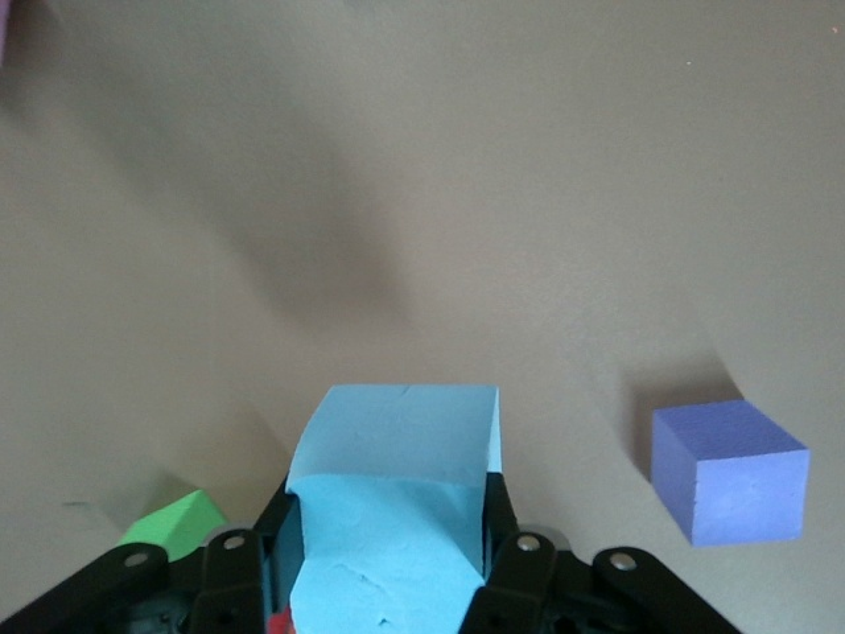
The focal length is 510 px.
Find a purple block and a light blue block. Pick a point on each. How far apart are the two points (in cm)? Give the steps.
Purple block: at (729, 472), depth ~ 27.6 cm
Light blue block: at (391, 462), depth ~ 13.5 cm
Difference across the image ~ 17.9 cm
Depth difference = 27.6 - 13.5 = 14.1 cm
Total distance = sqrt(difference across the image**2 + depth difference**2) = sqrt(17.9**2 + 14.1**2) = 22.8 cm
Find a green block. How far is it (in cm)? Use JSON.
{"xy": [177, 527], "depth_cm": 32.0}
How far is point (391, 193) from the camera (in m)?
0.290
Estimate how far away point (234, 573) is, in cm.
10.1
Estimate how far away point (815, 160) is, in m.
0.282
